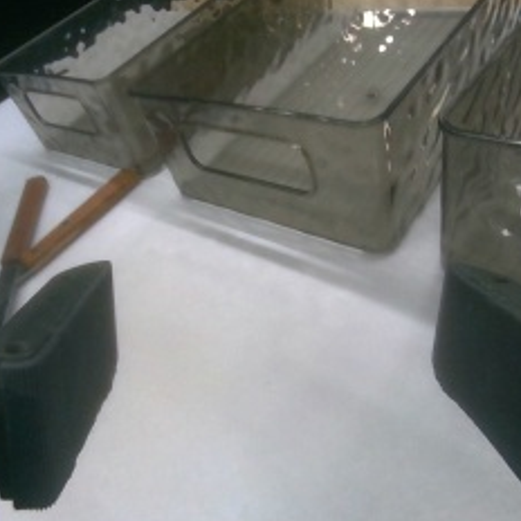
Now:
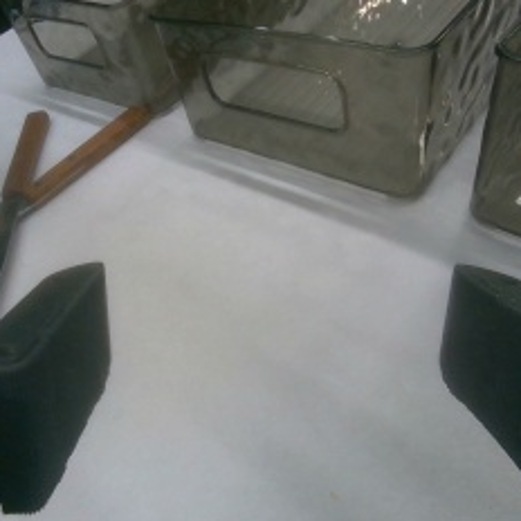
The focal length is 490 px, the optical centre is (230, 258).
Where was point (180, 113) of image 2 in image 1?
[167, 174]
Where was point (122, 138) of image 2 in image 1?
[114, 200]
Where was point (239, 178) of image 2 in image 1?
[223, 237]
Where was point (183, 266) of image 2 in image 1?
[169, 328]
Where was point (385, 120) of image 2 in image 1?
[349, 182]
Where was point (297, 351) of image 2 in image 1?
[276, 412]
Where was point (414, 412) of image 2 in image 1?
[387, 472]
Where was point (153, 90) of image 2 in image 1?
[142, 153]
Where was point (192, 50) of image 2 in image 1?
[169, 121]
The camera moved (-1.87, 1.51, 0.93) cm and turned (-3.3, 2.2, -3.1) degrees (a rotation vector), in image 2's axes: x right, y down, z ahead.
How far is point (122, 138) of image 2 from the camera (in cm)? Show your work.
Same point in image 1: (114, 200)
Lens distortion: small
Corrected for the turn = (114, 200) rotated by (3.3, -2.2, 3.1) degrees = (97, 164)
Disparity in y = 164 - 138 = 26 px
Pixels from centre = 164 - 258 = -94 px
Depth = (focal length * move down - pixels from centre * move ahead) / disparity = (490 * 1.51 - (-94) * 0.93) / 26 = (739.9 - (-87.42)) / 26 = 827.32 / 26 = 31.8 cm
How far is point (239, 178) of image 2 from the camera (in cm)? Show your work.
Same point in image 1: (223, 237)
Lens distortion: small
Corrected for the turn = (223, 237) rotated by (3.3, -2.2, 3.1) degrees = (206, 208)
Disparity in x = 206 - 239 = -33 px
Pixels from centre = 206 - 230 = -24 px
Depth = (focal length * move right - pixels from centre * move ahead) / disparity = (490 * (-1.87) - (-24) * 0.93) / (-33) = (-916.3 - (-22.32)) / (-33) = -893.98 / (-33) = 27.1 cm
